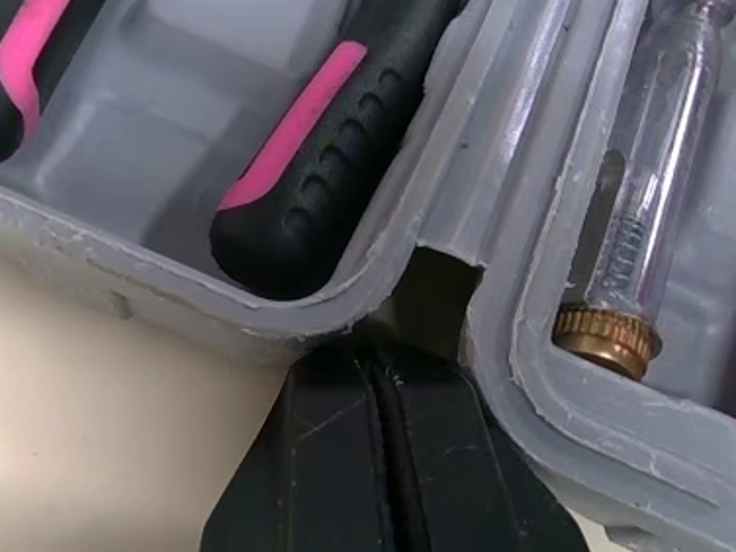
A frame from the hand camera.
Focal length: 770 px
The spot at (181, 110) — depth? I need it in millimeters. Around 103 millimeters
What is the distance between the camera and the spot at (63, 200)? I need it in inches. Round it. Around 4 inches
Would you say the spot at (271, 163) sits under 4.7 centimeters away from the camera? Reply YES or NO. NO
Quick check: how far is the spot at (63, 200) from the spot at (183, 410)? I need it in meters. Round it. Around 0.03 meters
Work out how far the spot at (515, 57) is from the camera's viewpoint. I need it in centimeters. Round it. Around 9 centimeters
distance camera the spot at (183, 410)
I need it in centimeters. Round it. Around 9 centimeters
